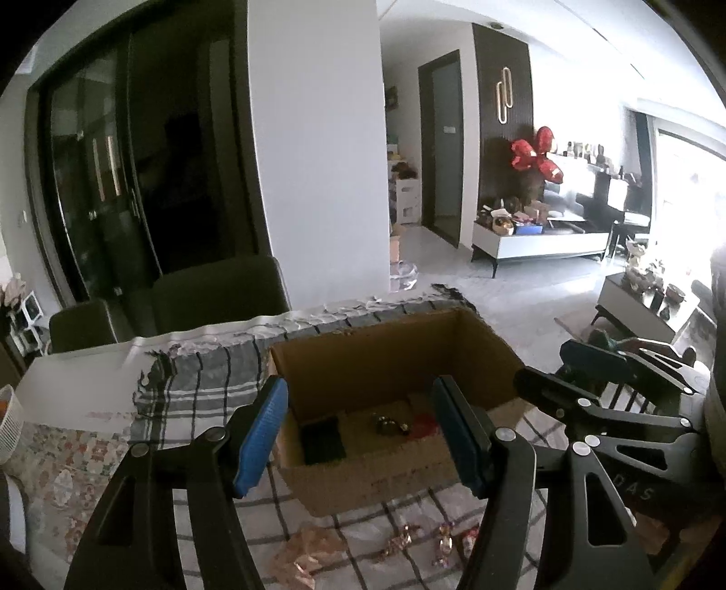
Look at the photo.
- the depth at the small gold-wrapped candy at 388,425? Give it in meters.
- about 0.335 m
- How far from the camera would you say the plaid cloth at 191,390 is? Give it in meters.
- about 0.412 m
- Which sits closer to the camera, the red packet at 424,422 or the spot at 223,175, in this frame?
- the red packet at 424,422
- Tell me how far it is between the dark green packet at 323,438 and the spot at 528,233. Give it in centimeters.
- about 235.4 cm
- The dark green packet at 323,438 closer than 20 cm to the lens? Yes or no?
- no
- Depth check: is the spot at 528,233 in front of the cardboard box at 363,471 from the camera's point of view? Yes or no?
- no
